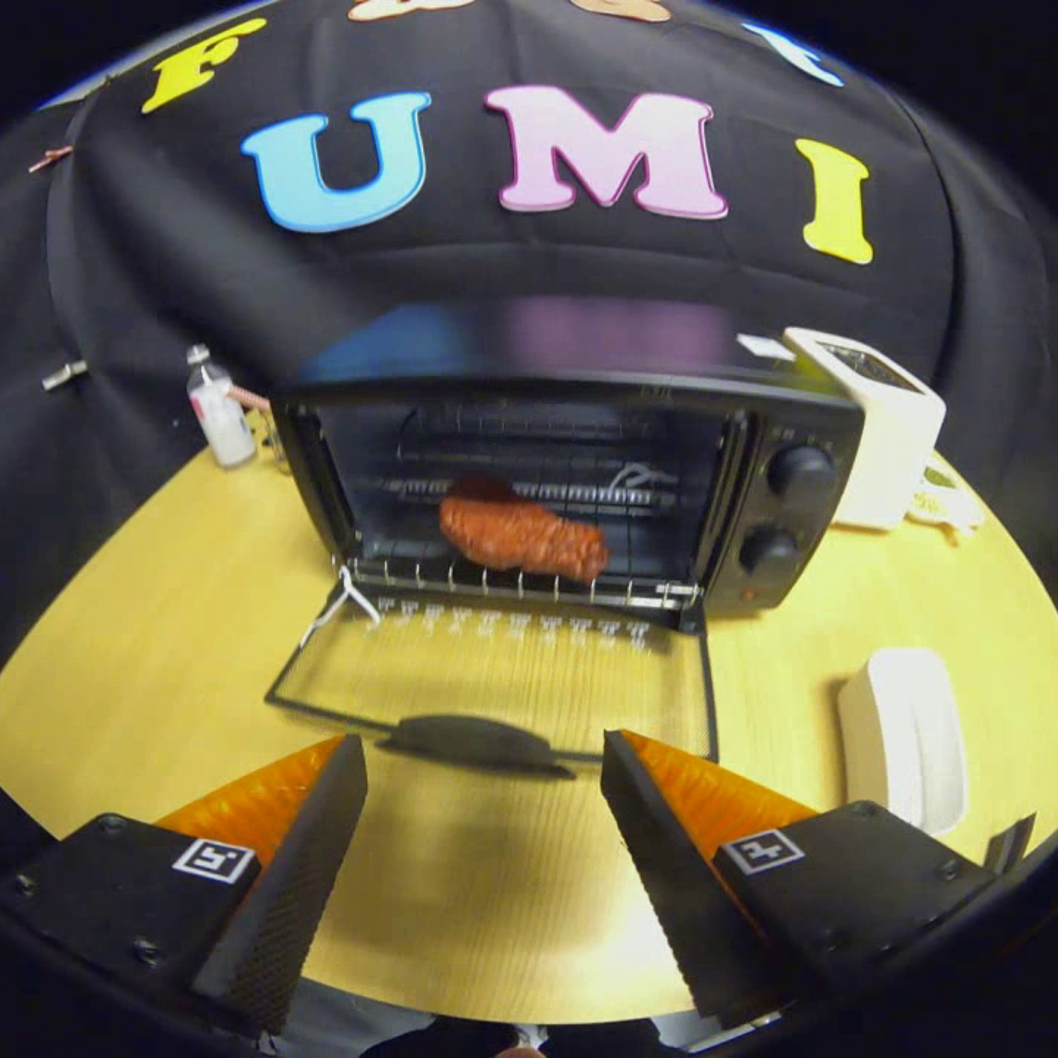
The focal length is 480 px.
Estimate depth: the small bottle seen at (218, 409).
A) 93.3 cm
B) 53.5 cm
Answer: B
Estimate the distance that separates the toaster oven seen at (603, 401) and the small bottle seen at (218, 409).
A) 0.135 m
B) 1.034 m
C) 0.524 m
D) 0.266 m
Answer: C
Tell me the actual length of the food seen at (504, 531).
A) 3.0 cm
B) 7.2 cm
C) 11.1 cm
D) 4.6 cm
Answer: C
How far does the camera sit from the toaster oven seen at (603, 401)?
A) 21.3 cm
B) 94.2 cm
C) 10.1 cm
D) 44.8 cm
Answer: A
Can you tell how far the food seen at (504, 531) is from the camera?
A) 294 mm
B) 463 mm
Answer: A
